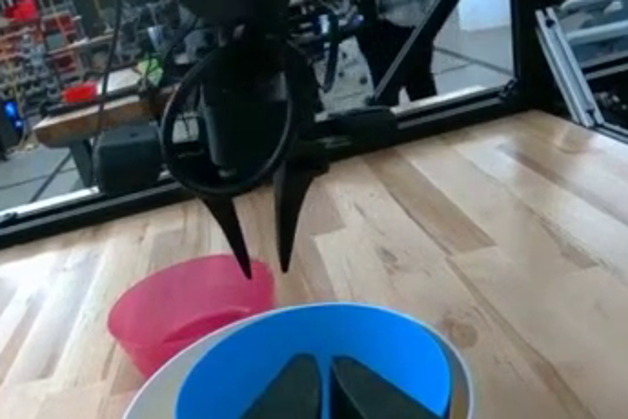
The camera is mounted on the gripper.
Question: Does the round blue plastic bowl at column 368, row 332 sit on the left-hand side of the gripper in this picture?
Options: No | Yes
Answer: No

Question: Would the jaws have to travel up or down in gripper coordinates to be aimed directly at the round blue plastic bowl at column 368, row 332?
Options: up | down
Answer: down

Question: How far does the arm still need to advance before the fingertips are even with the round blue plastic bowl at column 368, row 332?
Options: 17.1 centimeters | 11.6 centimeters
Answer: 17.1 centimeters

